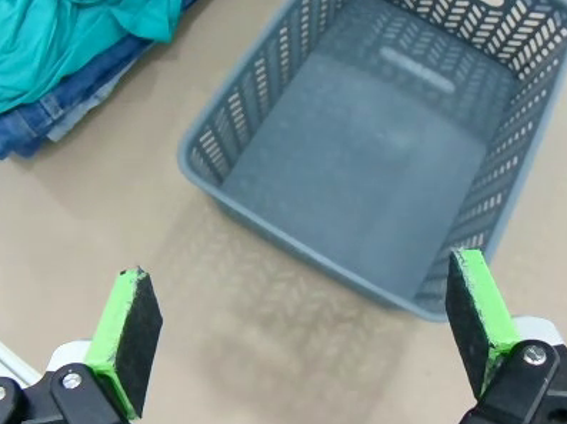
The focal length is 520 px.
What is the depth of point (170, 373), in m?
0.405
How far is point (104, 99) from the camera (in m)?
0.486
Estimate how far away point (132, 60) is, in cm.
46.2
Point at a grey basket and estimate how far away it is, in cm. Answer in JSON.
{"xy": [372, 136], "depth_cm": 49.1}
